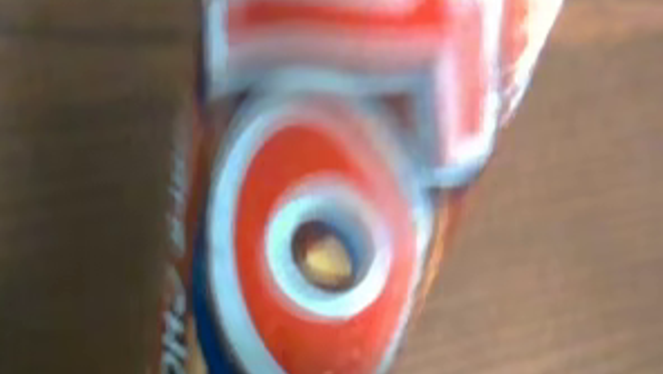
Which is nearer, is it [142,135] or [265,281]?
[265,281]

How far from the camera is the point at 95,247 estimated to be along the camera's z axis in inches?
5.84

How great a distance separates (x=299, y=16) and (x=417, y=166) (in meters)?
0.019

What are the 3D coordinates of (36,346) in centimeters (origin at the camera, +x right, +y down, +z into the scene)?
(-5.9, 3.2, 13.7)

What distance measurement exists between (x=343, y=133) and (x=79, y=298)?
0.093 meters

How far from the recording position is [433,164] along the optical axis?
3.00 inches

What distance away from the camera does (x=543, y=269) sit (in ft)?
0.633

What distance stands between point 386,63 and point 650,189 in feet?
0.534

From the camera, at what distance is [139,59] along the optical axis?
0.166 m

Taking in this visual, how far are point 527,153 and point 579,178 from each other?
0.016 m

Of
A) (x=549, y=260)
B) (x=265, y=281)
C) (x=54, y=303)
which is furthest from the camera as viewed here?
(x=549, y=260)

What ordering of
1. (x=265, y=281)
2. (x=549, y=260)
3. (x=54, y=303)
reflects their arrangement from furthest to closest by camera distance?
(x=549, y=260)
(x=54, y=303)
(x=265, y=281)

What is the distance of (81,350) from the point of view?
140 millimetres

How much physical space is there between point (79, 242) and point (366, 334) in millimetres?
94

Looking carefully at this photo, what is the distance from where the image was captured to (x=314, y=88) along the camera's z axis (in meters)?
0.072

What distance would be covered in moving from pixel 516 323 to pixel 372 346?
0.398 feet

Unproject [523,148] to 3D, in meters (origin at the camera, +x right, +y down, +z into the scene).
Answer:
(0.048, -0.009, 0.202)

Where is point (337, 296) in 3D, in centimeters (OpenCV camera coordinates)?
(0.0, 1.1, 7.0)

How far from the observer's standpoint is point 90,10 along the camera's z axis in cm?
16.5

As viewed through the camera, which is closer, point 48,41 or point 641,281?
point 48,41

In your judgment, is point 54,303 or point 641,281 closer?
point 54,303

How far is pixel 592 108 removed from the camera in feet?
0.708

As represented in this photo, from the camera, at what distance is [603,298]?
0.649 feet
